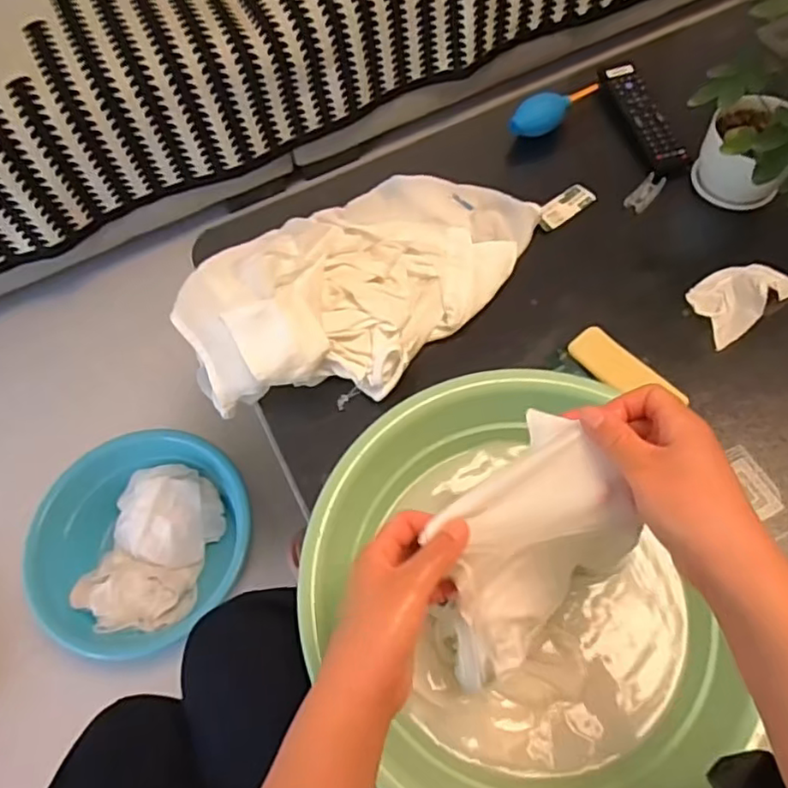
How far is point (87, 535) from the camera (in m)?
0.936
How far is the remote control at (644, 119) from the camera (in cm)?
81.7
